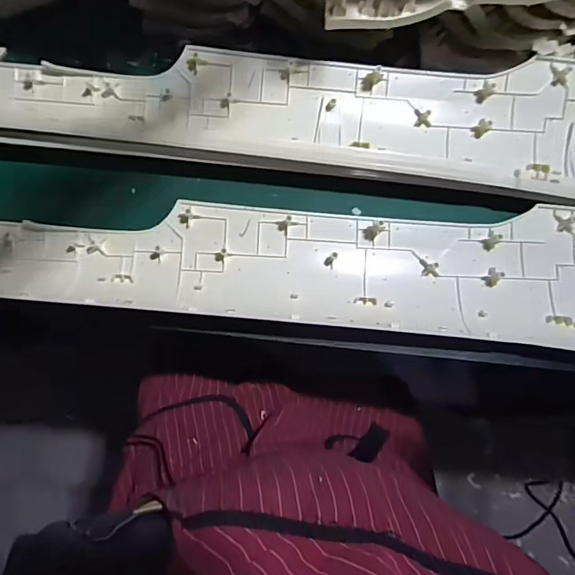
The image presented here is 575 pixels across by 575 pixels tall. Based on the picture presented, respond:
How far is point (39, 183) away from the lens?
1.466 feet

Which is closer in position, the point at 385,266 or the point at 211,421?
the point at 385,266

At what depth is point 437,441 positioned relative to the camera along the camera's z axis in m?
1.246

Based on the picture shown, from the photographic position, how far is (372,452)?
22.97 inches

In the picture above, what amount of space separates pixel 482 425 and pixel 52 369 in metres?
1.125

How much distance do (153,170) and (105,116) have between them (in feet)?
0.243

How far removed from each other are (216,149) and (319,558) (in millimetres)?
383

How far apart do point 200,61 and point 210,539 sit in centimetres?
44.4

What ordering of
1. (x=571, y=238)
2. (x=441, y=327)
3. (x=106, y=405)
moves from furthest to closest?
(x=106, y=405)
(x=571, y=238)
(x=441, y=327)

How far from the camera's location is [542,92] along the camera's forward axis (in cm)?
47.8

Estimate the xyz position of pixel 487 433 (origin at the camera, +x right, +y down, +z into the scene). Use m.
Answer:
(0.547, 0.397, 1.269)

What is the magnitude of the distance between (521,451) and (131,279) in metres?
1.234

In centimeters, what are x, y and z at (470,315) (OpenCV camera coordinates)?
(17.9, 2.5, 44.8)

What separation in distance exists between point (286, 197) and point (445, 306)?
7.90 inches

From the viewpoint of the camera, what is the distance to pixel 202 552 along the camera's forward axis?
22.2cm

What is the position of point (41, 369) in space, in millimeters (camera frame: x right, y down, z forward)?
(-542, 178, 940)

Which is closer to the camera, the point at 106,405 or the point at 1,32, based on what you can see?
the point at 1,32

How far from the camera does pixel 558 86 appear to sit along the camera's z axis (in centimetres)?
47.5

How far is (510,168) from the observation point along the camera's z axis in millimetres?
474

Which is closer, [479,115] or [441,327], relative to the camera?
[441,327]

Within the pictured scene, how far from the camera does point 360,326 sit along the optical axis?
0.418 metres

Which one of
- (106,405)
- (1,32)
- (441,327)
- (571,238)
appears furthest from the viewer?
(106,405)

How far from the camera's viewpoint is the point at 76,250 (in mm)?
436
